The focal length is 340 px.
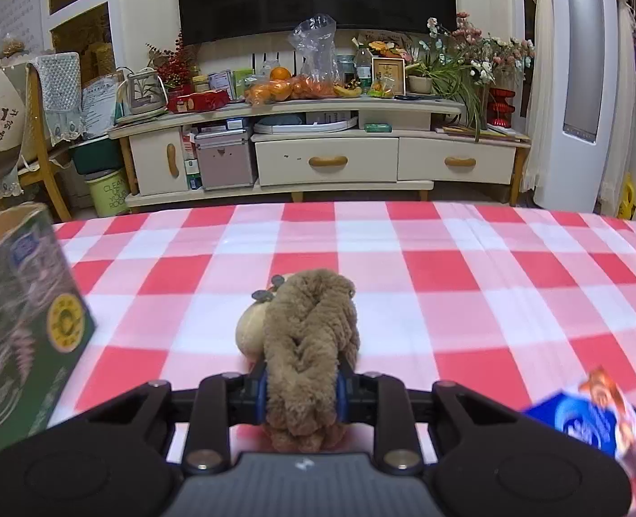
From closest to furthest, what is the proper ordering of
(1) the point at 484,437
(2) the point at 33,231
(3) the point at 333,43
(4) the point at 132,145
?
(1) the point at 484,437
(2) the point at 33,231
(3) the point at 333,43
(4) the point at 132,145

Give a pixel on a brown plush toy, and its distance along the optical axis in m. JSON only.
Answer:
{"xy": [306, 340], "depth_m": 0.123}

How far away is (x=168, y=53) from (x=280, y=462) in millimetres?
1556

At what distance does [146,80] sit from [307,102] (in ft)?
2.25

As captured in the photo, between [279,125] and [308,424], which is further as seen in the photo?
[279,125]

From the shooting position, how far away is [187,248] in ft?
0.91

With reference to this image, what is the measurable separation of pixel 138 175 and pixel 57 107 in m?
0.49

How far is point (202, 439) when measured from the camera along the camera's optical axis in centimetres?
6.4

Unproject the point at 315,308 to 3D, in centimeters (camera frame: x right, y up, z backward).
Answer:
(-0.1, -2.0, -13.4)

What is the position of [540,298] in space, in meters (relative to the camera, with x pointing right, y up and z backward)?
(0.163, -0.026, -0.205)

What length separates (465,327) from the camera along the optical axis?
0.19 m

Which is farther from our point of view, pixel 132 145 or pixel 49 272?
pixel 132 145

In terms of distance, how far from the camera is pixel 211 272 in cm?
24.5

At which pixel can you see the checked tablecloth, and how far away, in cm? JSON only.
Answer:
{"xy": [441, 281], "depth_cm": 22.6}

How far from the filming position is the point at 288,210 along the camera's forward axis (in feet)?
1.08

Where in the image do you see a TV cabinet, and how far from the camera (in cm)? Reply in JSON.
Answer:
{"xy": [329, 155], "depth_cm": 114.9}

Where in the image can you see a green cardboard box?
(4,327)

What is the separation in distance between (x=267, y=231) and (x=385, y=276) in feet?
0.38

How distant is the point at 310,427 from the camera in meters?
0.11

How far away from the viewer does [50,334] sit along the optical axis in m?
0.14

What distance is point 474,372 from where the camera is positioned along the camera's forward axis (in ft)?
0.53
